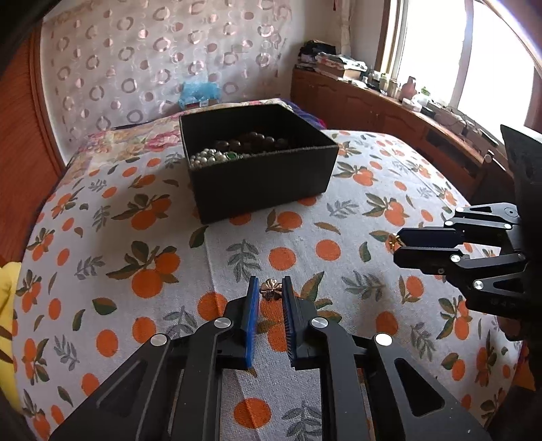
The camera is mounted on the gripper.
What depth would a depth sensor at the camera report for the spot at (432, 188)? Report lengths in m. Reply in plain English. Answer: The spot at (432, 188) appears at a camera distance of 0.254 meters.
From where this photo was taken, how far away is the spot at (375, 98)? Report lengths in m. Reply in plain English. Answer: From the lens, the spot at (375, 98) is about 1.085 meters away.
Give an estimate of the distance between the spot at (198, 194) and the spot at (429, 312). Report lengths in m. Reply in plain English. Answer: The distance from the spot at (198, 194) to the spot at (429, 312) is 0.210 meters.
